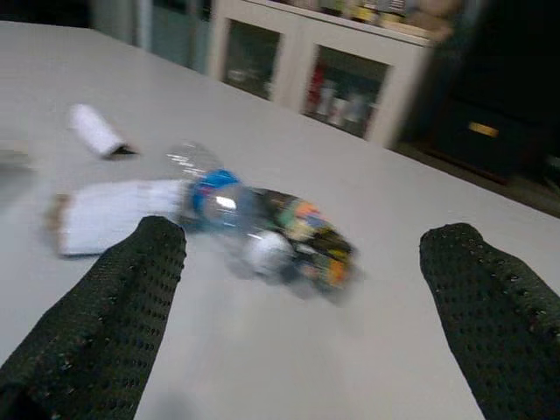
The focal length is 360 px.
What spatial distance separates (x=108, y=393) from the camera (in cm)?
6.1

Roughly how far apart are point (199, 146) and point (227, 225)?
110mm

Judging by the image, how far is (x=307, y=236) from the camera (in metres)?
0.282

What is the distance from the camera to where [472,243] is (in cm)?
8.3

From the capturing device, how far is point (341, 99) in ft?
3.673

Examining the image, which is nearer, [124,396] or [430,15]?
[124,396]

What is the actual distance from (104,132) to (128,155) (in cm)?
3.4

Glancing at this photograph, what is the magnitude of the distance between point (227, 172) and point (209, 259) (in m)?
0.075

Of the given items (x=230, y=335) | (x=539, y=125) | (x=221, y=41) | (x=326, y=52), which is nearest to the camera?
(x=230, y=335)

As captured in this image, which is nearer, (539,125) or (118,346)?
(118,346)

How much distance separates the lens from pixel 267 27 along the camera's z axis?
110.7 cm

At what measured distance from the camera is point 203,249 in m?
0.283

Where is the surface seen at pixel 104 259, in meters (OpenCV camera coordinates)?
(-0.035, 0.011, 0.071)

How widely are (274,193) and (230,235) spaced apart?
0.076m

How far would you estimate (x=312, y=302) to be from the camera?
26.2cm

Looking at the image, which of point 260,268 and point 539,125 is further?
point 539,125

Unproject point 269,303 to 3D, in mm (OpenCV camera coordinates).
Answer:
(-6, 70, 252)

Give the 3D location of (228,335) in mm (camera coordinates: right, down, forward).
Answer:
(-31, 81, 221)

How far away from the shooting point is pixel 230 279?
10.40 inches

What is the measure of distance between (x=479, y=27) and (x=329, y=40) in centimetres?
37.7

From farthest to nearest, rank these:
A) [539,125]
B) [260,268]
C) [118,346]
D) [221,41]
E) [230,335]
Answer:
[221,41] → [539,125] → [260,268] → [230,335] → [118,346]

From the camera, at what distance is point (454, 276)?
3.36 inches

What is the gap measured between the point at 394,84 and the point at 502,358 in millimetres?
984
